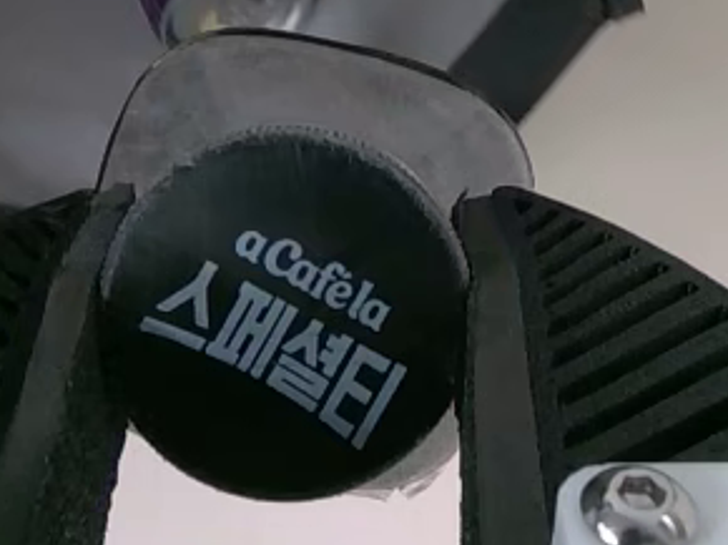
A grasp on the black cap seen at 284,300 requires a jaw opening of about 4 centimeters.
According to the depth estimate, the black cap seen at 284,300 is 10 centimeters from the camera.
